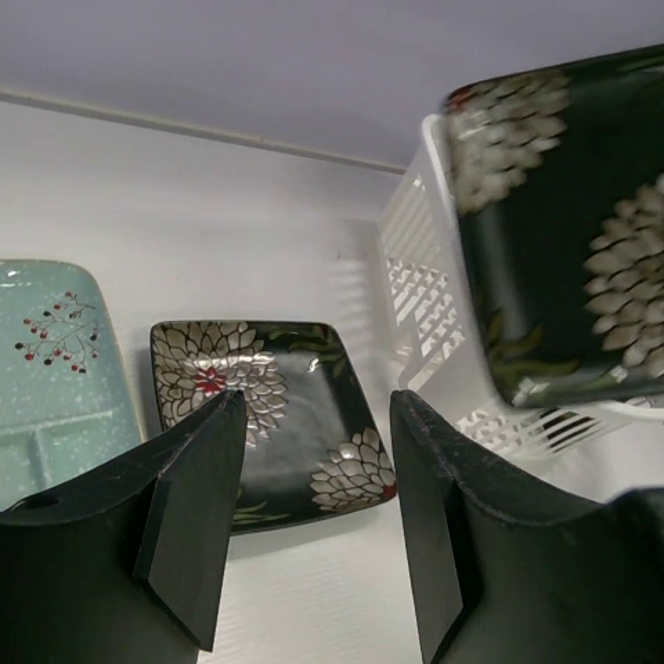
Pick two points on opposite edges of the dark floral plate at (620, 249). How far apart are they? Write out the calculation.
Real span ~ 19.1 cm
Edge pixels: (602, 57), (656, 391)
Span in the image = sqrt((656 - 602)**2 + (391 - 57)**2) = 338 px
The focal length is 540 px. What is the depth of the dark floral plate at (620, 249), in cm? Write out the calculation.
Distance = focal length * real span / span in the image = 540 * 19.1 / 338 = 30.5 cm
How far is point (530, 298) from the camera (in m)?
0.308
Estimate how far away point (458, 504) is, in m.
0.072
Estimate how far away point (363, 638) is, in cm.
40.4
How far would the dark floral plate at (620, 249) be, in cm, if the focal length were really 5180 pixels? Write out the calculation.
Distance = focal length * real span / span in the image = 5180 * 19.1 / 338 = 292.7 cm
